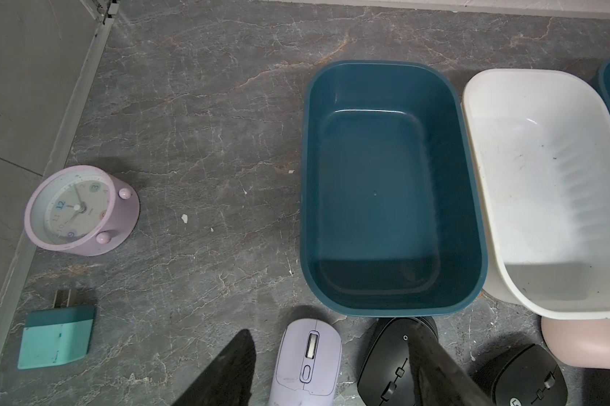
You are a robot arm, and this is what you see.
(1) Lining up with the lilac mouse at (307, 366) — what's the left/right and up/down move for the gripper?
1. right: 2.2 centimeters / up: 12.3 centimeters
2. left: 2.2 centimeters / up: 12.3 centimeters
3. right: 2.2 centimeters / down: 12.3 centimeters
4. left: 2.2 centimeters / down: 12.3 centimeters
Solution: 4. left: 2.2 centimeters / down: 12.3 centimeters
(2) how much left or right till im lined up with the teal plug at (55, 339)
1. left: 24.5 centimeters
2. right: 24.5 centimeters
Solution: 1. left: 24.5 centimeters
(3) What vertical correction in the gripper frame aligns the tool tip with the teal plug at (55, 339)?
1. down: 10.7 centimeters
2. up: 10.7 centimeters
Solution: 1. down: 10.7 centimeters
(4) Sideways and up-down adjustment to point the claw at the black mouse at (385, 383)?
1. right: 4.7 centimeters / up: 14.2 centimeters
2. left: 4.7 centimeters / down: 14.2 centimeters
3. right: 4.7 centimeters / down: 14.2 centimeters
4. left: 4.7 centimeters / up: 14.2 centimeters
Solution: 3. right: 4.7 centimeters / down: 14.2 centimeters
